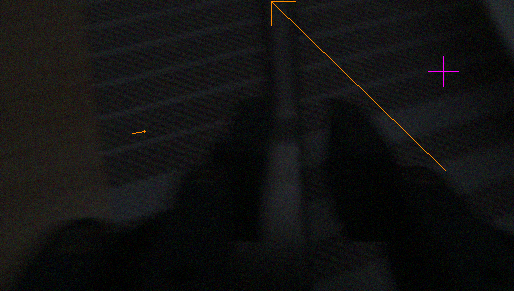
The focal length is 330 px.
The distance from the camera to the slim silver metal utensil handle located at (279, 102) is 110 millimeters.
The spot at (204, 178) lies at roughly 74 millimeters from the camera.
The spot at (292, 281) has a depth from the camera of 86 millimeters.
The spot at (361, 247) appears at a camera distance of 103 millimeters.
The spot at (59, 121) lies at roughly 115 millimeters from the camera.
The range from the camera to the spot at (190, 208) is 65 millimeters.
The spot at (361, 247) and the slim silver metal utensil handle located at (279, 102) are 53 millimeters apart.
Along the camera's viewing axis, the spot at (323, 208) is 100 millimeters out.
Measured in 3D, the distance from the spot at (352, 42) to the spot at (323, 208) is 67 millimeters.
